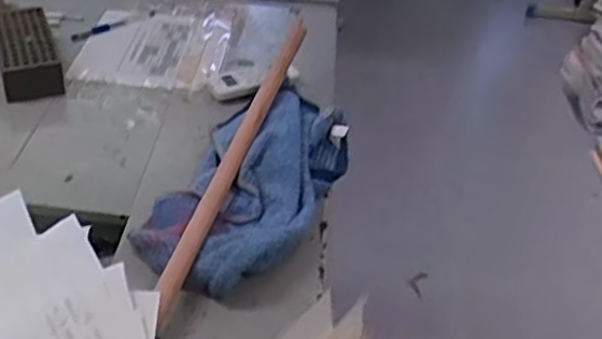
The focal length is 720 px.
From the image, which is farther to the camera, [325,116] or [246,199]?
[325,116]

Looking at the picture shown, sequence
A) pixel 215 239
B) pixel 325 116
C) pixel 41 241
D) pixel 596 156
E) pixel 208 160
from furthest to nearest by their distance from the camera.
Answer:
pixel 596 156 > pixel 325 116 > pixel 208 160 > pixel 215 239 > pixel 41 241

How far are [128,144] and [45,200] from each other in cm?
13.2

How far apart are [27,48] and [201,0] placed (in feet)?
1.227

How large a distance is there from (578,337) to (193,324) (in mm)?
1592

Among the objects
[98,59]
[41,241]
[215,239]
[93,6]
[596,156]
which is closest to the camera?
[41,241]

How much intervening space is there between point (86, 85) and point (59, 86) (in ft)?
0.125

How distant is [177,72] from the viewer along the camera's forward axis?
3.487ft

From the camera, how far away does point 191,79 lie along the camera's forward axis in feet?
3.434

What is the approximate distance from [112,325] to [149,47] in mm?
623

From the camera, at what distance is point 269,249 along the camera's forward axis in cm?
67.6

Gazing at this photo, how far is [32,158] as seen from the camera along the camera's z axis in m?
0.837

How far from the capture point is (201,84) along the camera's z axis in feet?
3.357

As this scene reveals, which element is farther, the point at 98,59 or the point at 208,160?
the point at 98,59

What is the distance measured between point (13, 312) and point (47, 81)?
0.437 meters

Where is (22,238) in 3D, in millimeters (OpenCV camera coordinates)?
(-251, 62, 623)

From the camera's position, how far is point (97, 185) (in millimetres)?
817

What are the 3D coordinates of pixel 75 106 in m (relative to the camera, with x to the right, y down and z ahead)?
(-0.302, -0.085, 0.936)

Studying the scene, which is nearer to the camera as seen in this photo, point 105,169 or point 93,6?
point 105,169

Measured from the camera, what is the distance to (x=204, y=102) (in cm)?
99.4

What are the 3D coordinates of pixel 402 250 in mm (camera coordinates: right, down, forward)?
(288, 232, 2114)

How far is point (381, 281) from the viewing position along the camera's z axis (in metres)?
2.082

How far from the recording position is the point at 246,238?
699 millimetres
